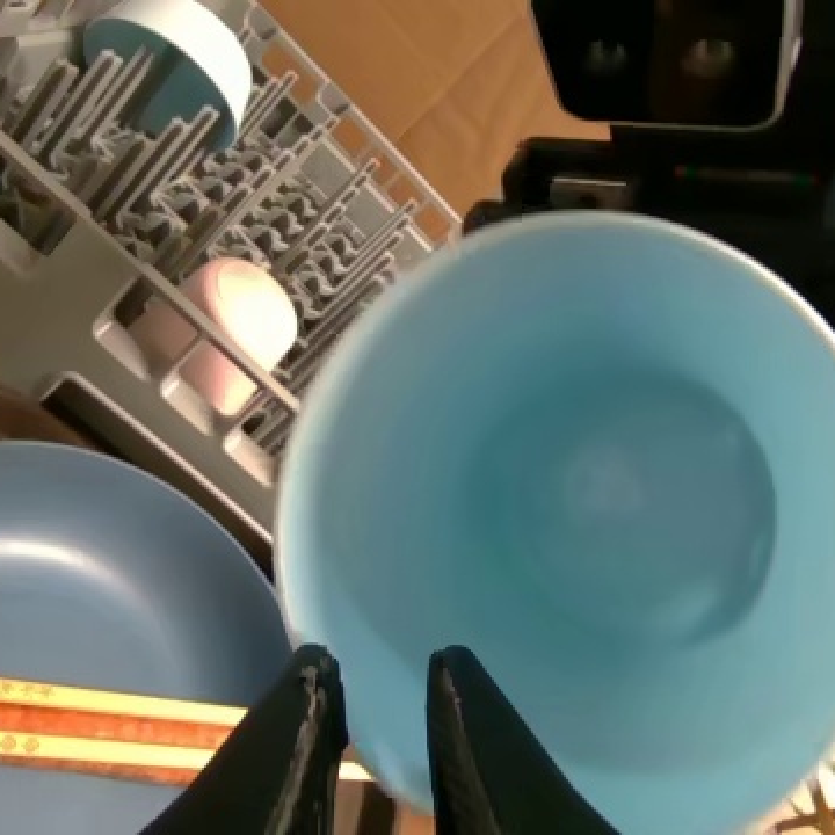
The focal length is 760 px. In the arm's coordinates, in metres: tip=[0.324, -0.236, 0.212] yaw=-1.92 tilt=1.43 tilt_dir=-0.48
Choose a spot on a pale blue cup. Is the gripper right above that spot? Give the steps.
Pale blue cup: pixel (706, 569)
Going straight down, the gripper lands: below the picture
Offset right in the picture ≈ 0.050 m
Offset up in the picture ≈ 0.030 m
Picture right, in the arm's axes = (cos(yaw), sin(yaw)) = (cos(-1.92), sin(-1.92)) = (-0.342, -0.940)
Picture up, in the arm's axes = (-sin(yaw), cos(yaw)) = (0.940, -0.342)
Move = offset right × picture right + offset up × picture up = 0.050 × (-0.342, -0.940) + 0.030 × (0.940, -0.342) = (0.011, -0.057) m
Goal = tip + move = (0.324, -0.236) + (0.011, -0.057) = (0.335, -0.293) m
Length of the move = √(0.011² + (-0.057)²) = 0.058 m
Lined up (within 0.02 m)? 0.058 ≥ 0.02, so no
